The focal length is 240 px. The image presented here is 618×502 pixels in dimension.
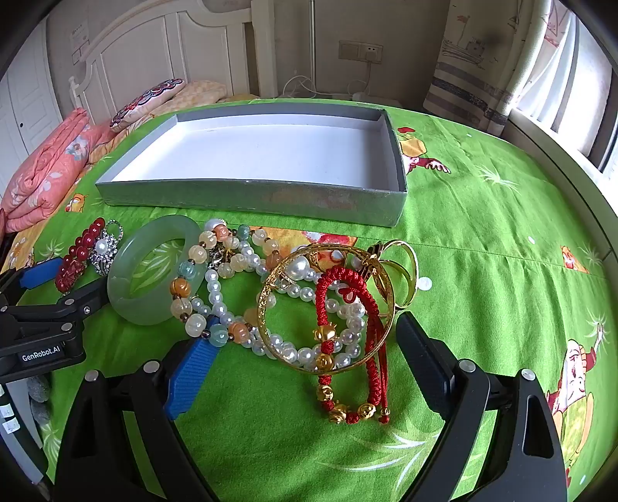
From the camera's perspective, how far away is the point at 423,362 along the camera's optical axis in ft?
0.26

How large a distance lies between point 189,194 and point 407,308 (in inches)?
6.60

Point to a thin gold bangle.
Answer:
(270, 294)

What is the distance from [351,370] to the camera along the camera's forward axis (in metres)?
0.10

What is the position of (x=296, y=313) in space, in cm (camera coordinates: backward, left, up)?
(-12.2, 0.8, -3.0)

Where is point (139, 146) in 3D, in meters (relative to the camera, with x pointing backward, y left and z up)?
(-0.214, 0.212, 0.135)

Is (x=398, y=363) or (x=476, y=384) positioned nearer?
(x=476, y=384)

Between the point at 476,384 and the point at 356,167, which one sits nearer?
the point at 476,384

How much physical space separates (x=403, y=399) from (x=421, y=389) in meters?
0.02

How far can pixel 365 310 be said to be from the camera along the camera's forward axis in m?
0.11

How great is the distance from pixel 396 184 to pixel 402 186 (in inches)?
0.70

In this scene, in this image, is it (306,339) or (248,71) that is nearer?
(306,339)

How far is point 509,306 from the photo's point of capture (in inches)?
4.54

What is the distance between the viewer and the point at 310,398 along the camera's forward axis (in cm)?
9.6

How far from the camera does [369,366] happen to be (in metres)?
0.10

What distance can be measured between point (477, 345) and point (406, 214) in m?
0.10

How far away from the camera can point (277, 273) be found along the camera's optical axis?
0.12m

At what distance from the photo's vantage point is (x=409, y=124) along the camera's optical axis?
28.0cm
